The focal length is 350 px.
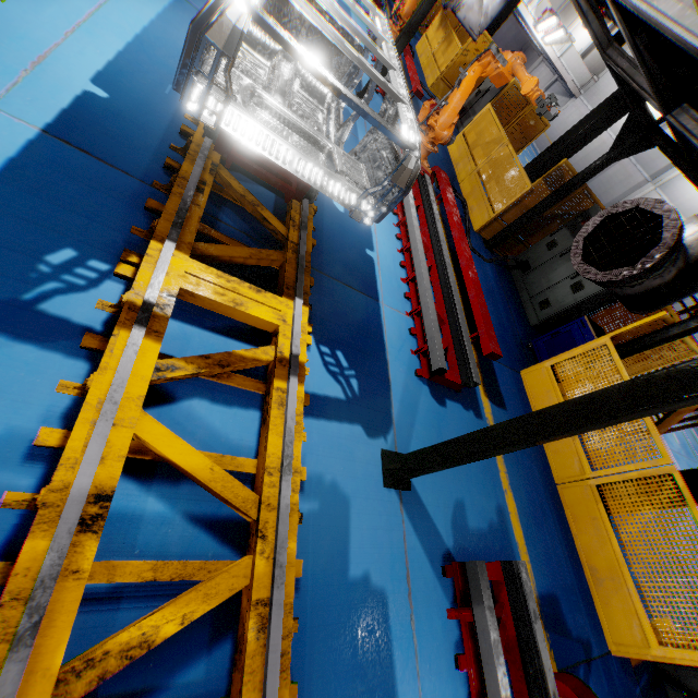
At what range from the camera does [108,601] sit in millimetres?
1865

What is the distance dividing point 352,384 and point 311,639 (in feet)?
6.91

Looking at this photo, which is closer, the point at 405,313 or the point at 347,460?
the point at 347,460

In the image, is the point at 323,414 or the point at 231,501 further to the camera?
the point at 323,414

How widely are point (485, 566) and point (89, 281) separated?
404 cm

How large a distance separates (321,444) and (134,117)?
371cm

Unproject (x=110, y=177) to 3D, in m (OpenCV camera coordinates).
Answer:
(-2.06, -1.48, 3.02)

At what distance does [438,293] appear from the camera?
557cm

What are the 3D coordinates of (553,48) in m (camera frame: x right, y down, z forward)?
(14.50, -21.31, 24.75)

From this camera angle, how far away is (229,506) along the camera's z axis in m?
2.36

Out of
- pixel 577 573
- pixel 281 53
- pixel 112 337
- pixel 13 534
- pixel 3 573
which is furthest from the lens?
pixel 281 53

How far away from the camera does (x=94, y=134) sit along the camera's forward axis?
3104mm

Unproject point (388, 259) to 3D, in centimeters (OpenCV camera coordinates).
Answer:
(62, -139, 539)

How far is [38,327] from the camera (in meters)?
2.21

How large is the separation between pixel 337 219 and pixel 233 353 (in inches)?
117

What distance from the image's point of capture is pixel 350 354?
3.89 m

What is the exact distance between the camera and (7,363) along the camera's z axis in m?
2.04

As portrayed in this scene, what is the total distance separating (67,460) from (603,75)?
38.1m

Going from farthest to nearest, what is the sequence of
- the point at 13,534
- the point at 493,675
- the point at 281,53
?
the point at 281,53 > the point at 493,675 > the point at 13,534

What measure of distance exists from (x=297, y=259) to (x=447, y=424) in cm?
273

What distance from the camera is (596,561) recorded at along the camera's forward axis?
4.83 metres

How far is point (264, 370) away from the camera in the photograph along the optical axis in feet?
10.2

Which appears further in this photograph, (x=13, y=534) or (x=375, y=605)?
(x=375, y=605)
